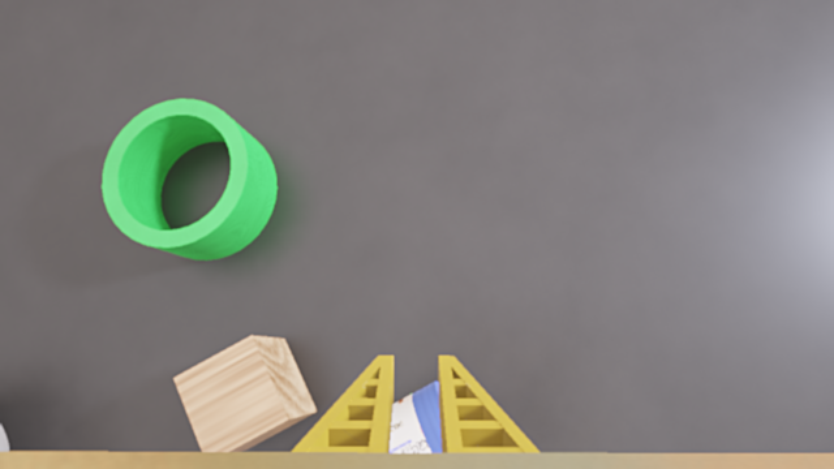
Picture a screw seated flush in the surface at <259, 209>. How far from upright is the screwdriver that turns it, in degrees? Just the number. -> 90
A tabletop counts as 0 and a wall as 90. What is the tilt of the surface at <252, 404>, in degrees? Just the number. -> 0
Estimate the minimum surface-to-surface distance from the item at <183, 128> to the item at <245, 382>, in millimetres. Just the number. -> 69
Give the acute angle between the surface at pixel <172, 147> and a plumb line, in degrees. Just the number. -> 0
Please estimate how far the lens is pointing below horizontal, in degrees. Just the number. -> 76
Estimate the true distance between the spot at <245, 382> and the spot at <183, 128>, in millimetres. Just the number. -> 178
